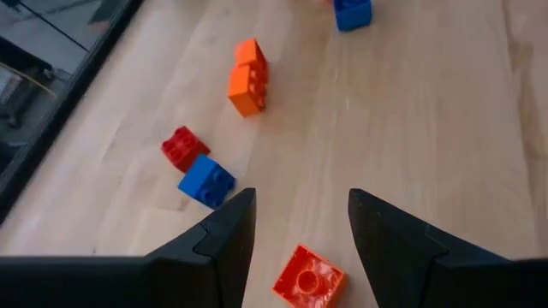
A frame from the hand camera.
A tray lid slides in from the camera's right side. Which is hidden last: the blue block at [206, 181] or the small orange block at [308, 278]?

the blue block

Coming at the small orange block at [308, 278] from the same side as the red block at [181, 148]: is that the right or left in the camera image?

left

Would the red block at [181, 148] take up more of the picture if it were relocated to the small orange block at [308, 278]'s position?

yes

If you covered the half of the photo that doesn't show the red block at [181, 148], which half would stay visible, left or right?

left

